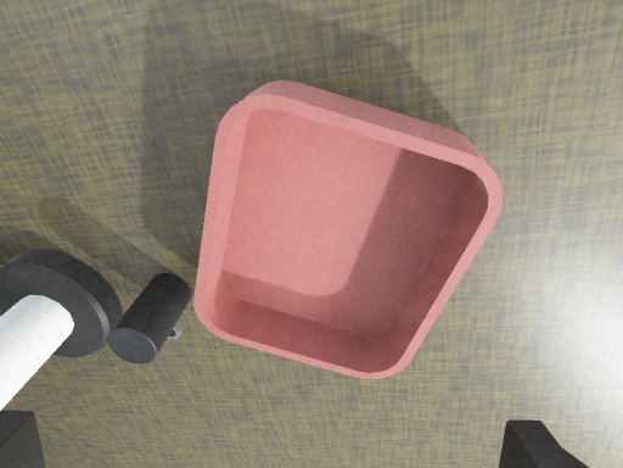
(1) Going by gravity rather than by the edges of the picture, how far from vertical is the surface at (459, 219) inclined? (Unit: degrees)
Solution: 1°
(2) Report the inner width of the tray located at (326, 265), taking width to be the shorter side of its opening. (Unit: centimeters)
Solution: 12.2cm
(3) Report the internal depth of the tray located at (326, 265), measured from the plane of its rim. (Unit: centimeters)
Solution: 3.2cm
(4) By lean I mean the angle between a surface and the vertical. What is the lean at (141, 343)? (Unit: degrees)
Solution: 89°
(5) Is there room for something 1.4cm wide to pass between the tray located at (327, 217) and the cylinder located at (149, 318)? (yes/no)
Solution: Yes
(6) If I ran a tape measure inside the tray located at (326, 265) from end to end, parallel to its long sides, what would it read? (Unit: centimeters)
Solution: 14.0cm
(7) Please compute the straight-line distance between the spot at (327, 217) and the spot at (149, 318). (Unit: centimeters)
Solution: 12.3cm
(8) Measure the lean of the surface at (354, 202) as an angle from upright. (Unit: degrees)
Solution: 90°
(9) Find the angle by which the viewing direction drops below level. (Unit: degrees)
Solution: 59°
